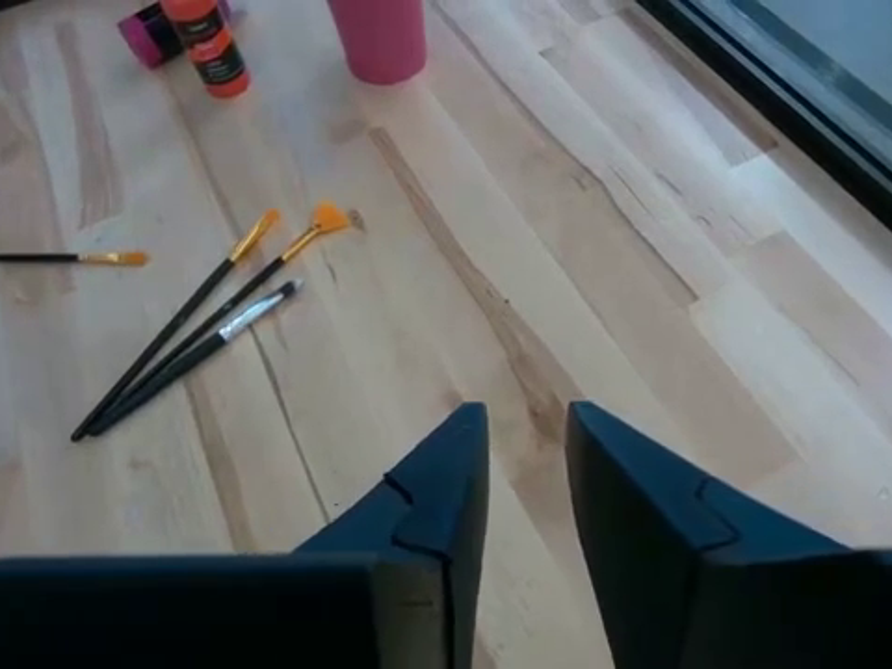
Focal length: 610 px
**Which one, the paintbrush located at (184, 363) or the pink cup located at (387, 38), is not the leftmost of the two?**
the pink cup

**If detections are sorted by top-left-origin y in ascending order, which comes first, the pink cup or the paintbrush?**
the pink cup

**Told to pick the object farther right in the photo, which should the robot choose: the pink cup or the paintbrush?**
the pink cup

